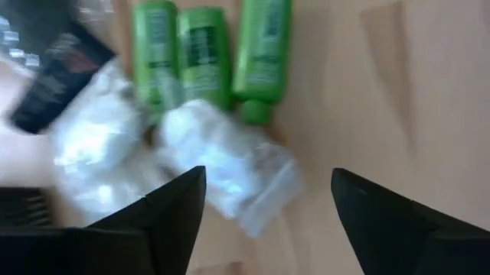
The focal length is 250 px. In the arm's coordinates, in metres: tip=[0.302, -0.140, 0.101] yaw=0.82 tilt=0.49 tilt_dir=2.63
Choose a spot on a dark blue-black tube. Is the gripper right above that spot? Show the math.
Dark blue-black tube: at (57, 76)
Going straight down, the gripper lands at: (273, 179)
Offset right in the picture ≈ -0.179 m
Offset up in the picture ≈ 0.085 m
Picture right, in the arm's axes = (cos(yaw), sin(yaw)) = (cos(0.82), sin(0.82)) = (0.682, 0.731)
Picture up, in the arm's axes = (-sin(yaw), cos(yaw)) = (-0.731, 0.682)
Move = offset right × picture right + offset up × picture up = -0.179 × (0.682, 0.731) + 0.085 × (-0.731, 0.682) = (-0.184, -0.073) m
Goal = tip + move = (0.302, -0.140) + (-0.184, -0.073) = (0.118, -0.213) m
Length of the move = √((-0.184)² + (-0.073)²) = 0.198 m
Lined up (within 0.02 m)? 0.198 ≥ 0.02, so no
